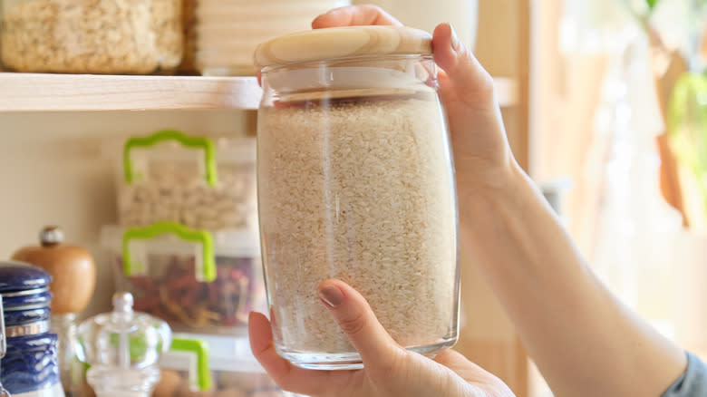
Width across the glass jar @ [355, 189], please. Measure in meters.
About 0.112 meters
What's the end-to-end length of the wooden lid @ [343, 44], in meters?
About 0.100 meters
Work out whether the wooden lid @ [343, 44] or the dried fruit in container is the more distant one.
The dried fruit in container
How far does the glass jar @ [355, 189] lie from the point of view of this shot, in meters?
About 0.692 meters
